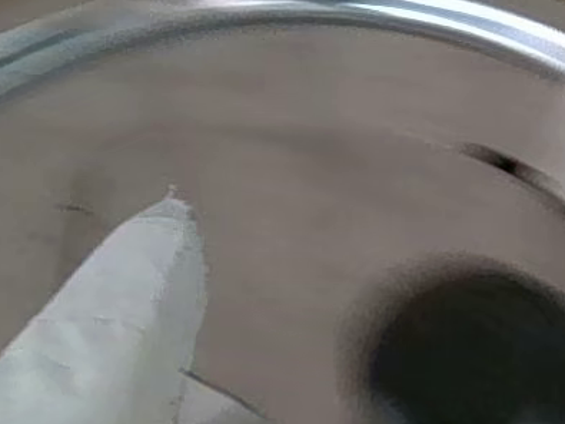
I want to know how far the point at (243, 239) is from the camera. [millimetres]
206 millimetres
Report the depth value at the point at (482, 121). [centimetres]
21.8 centimetres
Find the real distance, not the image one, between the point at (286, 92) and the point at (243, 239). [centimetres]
4.1 centimetres
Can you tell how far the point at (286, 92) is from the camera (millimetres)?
227 millimetres
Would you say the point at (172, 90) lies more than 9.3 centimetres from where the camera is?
Yes
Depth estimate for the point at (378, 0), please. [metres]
0.236 metres
